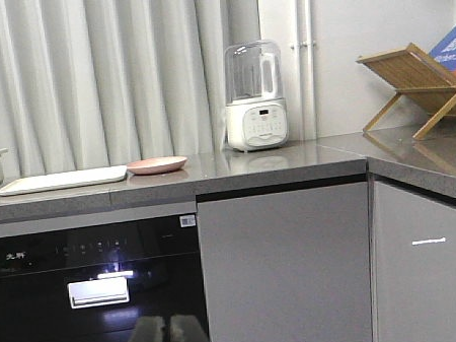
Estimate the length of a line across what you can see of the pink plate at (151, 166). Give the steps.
True span ≈ 17.8 cm
Opposite edges: (128, 170), (185, 161)
Span in pixels = √((185 - 128)² + (170 - 161)²) = 58 px
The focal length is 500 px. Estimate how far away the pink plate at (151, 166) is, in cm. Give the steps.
Depth = focal length · true span / span in pixels = 500 · 17.8 / 58 = 153.4 cm
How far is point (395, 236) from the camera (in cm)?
124.3
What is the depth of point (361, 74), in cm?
189.3
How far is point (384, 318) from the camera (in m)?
1.373
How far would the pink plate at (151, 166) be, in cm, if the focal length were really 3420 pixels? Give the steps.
Depth = focal length · true span / span in pixels = 3420 · 17.8 / 58 = 1049.6 cm
